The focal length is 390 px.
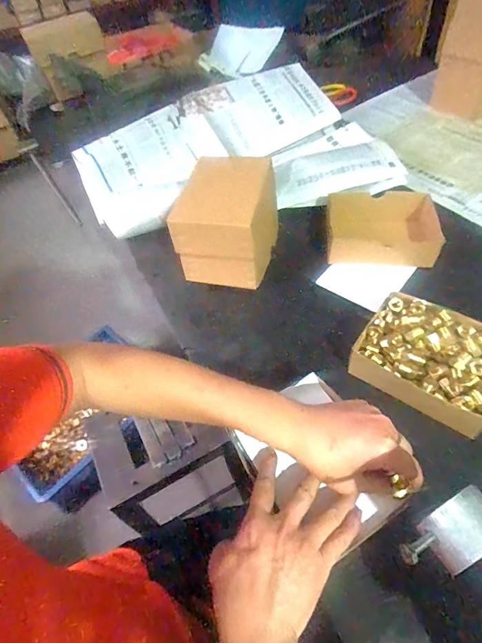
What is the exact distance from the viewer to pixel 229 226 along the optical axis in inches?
19.76

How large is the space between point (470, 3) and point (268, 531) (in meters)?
0.997

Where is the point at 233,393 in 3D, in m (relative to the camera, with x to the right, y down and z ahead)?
(-0.007, 0.064, 0.351)

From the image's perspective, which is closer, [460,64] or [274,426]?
[274,426]

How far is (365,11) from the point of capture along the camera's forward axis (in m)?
1.070

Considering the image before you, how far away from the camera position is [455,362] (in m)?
0.426

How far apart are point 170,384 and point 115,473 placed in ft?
1.365

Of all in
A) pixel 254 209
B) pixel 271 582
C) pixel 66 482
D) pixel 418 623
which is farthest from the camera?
pixel 66 482

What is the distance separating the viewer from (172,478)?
683 mm

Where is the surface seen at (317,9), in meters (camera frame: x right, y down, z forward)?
(0.210, -0.857, 1.024)

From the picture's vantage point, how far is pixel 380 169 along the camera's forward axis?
68.7 cm

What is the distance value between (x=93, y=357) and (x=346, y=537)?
26.8cm

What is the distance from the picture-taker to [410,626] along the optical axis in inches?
13.59

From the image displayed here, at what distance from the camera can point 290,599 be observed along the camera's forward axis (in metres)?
0.299

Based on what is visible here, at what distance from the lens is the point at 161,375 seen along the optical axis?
0.354 meters

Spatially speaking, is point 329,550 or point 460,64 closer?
point 329,550

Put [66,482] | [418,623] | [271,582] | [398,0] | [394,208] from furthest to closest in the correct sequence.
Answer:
[398,0]
[66,482]
[394,208]
[418,623]
[271,582]

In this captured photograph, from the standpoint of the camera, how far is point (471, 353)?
42.6 centimetres

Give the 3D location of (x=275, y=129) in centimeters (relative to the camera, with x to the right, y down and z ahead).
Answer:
(7.4, -41.1, 81.0)

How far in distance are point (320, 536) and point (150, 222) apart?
0.553 meters

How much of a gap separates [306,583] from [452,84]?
985 mm

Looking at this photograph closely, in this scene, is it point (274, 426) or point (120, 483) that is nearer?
point (274, 426)

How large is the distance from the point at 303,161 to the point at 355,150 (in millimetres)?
111
